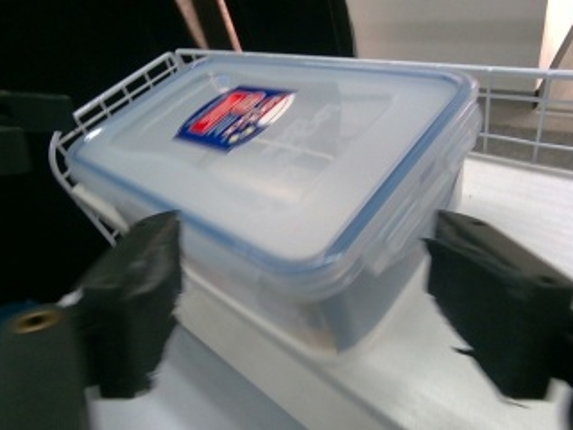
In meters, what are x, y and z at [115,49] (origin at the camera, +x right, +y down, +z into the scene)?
(-0.495, -0.480, 1.104)

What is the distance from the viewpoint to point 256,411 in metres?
0.36

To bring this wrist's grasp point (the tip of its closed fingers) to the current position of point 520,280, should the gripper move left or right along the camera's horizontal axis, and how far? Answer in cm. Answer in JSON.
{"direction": "right", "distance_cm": 3.4}

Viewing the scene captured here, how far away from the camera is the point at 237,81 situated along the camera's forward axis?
253 millimetres

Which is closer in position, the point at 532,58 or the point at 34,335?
the point at 34,335

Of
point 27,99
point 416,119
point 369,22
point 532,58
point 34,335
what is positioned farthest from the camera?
point 369,22

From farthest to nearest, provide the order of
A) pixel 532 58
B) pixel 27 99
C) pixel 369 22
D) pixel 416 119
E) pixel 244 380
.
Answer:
pixel 369 22 > pixel 532 58 > pixel 244 380 > pixel 27 99 > pixel 416 119

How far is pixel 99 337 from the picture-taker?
67 mm

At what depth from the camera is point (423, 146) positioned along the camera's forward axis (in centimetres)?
13.2

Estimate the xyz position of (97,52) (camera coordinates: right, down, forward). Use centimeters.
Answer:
(-52.8, -45.3, 106.3)

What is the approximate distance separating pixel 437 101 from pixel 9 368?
157 mm

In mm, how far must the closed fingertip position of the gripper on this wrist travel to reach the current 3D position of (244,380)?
315

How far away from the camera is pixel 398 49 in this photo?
5.856 ft

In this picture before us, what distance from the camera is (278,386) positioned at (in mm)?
354

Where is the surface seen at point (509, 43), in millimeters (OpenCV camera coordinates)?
(847, -652, 1500)

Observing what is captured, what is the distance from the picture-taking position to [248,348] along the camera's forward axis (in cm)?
39.0

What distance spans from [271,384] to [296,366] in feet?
0.09

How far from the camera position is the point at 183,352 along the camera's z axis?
16.66 inches

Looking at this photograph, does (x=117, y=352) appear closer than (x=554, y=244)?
Yes

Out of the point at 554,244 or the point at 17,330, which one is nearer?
the point at 17,330

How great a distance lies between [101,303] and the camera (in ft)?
0.21

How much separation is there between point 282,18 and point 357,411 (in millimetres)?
1546

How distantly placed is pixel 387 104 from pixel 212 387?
0.33 m

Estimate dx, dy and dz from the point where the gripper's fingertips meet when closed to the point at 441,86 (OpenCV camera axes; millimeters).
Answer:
(60, -60, 52)

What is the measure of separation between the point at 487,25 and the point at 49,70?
1.52 metres

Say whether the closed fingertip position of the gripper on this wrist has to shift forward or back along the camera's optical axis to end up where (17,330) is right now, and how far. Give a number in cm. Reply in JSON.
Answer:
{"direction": "back", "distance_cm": 5.2}

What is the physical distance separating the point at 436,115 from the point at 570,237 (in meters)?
0.35
